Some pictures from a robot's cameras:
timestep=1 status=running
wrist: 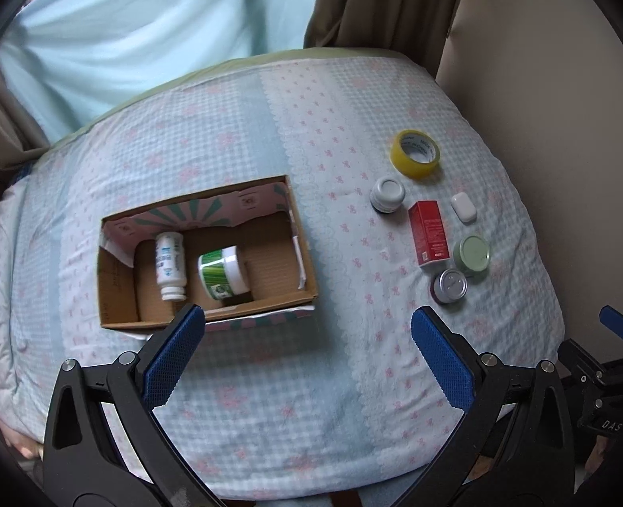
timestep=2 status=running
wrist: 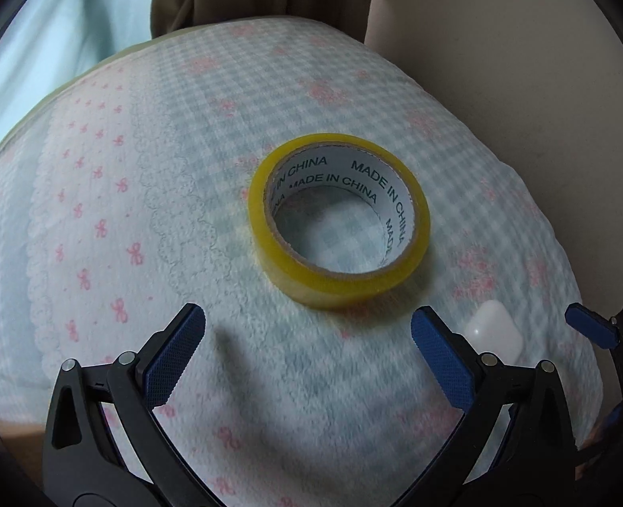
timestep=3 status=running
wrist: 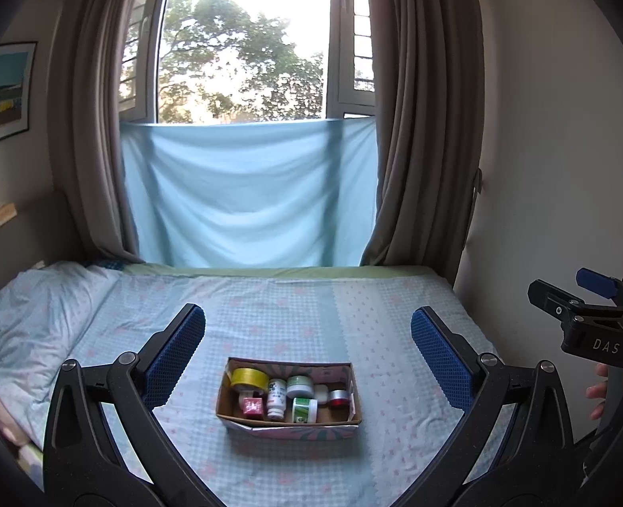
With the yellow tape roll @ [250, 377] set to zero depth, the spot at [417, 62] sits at 11.5 cm.
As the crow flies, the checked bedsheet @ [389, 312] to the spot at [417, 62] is 92.4 cm.
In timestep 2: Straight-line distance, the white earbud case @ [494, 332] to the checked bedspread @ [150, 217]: 23.7 cm.
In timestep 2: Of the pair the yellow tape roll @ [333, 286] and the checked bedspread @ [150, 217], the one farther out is the checked bedspread.
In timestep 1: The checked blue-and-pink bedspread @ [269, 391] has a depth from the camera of 31.4 cm.
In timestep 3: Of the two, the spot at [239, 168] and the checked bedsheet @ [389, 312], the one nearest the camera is the checked bedsheet @ [389, 312].
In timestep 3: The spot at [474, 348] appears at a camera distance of 64.9 cm.
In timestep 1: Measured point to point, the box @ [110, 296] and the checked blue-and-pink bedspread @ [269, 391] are 27.6 cm apart.
